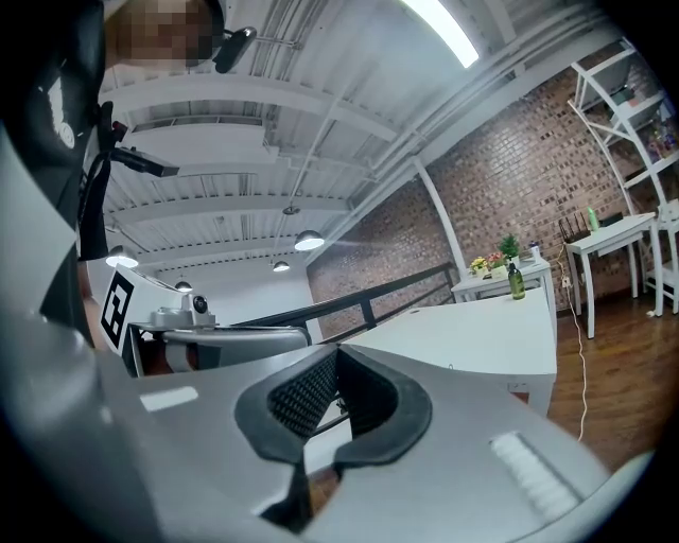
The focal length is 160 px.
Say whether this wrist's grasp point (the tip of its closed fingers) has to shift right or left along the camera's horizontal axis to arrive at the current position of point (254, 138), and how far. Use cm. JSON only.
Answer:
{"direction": "left", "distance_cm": 82.2}

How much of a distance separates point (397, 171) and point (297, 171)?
1.468 meters

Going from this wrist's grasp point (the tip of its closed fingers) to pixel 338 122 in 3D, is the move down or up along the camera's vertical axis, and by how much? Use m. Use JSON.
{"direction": "up", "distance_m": 1.740}

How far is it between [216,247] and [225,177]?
7.196ft

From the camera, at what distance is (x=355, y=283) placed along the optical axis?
3.675 m

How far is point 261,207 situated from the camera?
2.346m

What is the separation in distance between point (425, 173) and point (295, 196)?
2.113 meters

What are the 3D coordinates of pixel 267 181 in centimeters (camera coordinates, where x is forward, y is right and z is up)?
(216.6, -113.6, 130.2)

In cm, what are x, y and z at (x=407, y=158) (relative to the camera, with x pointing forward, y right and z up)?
(188.1, 92.2, 150.1)

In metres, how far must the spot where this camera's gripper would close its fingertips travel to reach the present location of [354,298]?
0.901

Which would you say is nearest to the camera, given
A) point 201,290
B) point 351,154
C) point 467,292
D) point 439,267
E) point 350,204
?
point 467,292

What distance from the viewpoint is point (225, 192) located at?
2.042 m

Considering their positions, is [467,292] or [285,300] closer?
[467,292]

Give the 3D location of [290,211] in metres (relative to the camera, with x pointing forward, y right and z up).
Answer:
(2.190, -0.747, 0.795)

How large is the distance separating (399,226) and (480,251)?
1.238 m

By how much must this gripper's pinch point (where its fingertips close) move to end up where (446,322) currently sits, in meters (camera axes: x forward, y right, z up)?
(0.461, 0.436, -0.180)

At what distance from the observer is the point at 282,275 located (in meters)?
5.352

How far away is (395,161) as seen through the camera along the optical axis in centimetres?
185.4

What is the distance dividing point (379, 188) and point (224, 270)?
4943mm

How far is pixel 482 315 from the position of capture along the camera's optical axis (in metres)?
0.475

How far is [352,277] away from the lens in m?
3.755

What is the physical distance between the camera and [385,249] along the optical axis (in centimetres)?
275.8

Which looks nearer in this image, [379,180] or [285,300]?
[379,180]

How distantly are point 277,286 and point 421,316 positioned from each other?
16.785ft

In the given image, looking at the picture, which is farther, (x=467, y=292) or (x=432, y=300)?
(x=432, y=300)

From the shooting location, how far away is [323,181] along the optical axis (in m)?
2.538

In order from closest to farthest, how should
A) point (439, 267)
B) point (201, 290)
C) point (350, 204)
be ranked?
point (439, 267)
point (350, 204)
point (201, 290)
